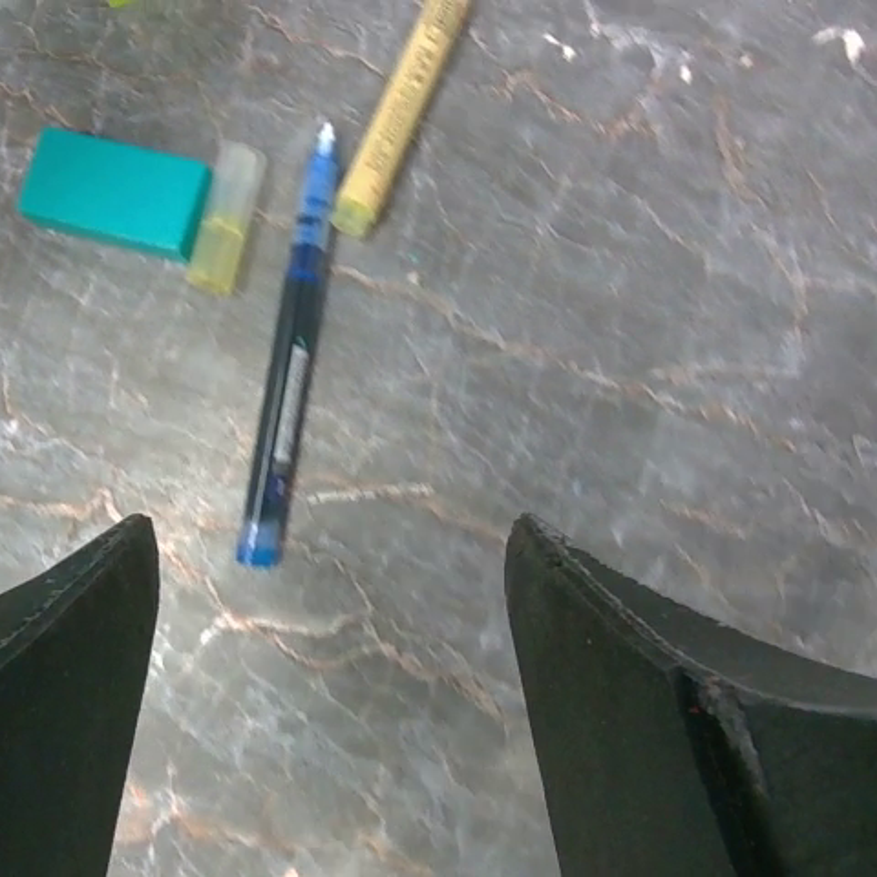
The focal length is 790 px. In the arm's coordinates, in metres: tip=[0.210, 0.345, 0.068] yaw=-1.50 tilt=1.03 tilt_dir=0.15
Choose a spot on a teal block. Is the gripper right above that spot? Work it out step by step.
Teal block: pixel (114, 192)
Spot straight below the gripper: (360, 536)
Error right in the picture ≈ -0.065 m
Error up in the picture ≈ 0.091 m
Picture right, in the arm's axes = (cos(yaw), sin(yaw)) = (cos(-1.50), sin(-1.50)) = (0.071, -0.997)
Picture up, in the arm's axes = (-sin(yaw), cos(yaw)) = (0.997, 0.071)
Move = error right × picture right + error up × picture up = -0.065 × (0.071, -0.997) + 0.091 × (0.997, 0.071) = (0.086, 0.071) m
New position = tip + move = (0.210, 0.345) + (0.086, 0.071) = (0.296, 0.416) m
Length of the move = √(0.086² + 0.071²) = 0.112 m
Lined up (within 0.02 m)? 0.112 ≥ 0.02, so no
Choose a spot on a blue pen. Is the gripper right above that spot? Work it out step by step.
Blue pen: pixel (296, 329)
Spot straight below the gripper: (360, 536)
Error right in the picture ≈ -0.016 m
Error up in the picture ≈ 0.054 m
Picture right, in the arm's axes = (cos(yaw), sin(yaw)) = (cos(-1.50), sin(-1.50)) = (0.071, -0.997)
Picture up, in the arm's axes = (-sin(yaw), cos(yaw)) = (0.997, 0.071)
Move = error right × picture right + error up × picture up = -0.016 × (0.071, -0.997) + 0.054 × (0.997, 0.071) = (0.053, 0.020) m
New position = tip + move = (0.210, 0.345) + (0.053, 0.020) = (0.263, 0.365) m
Length of the move = √(0.053² + 0.020²) = 0.057 m
Lined up (within 0.02 m)? 0.057 ≥ 0.02, so no
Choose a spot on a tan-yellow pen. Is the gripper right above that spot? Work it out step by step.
Tan-yellow pen: pixel (390, 136)
Spot straight below the gripper: (360, 536)
Error right in the picture ≈ 0.009 m
Error up in the picture ≈ 0.104 m
Picture right, in the arm's axes = (cos(yaw), sin(yaw)) = (cos(-1.50), sin(-1.50)) = (0.071, -0.997)
Picture up, in the arm's axes = (-sin(yaw), cos(yaw)) = (0.997, 0.071)
Move = error right × picture right + error up × picture up = 0.009 × (0.071, -0.997) + 0.104 × (0.997, 0.071) = (0.104, -0.002) m
New position = tip + move = (0.210, 0.345) + (0.104, -0.002) = (0.314, 0.343) m
Length of the move = √(0.104² + (-0.002)²) = 0.104 m
Lined up (within 0.02 m)? 0.104 ≥ 0.02, so no
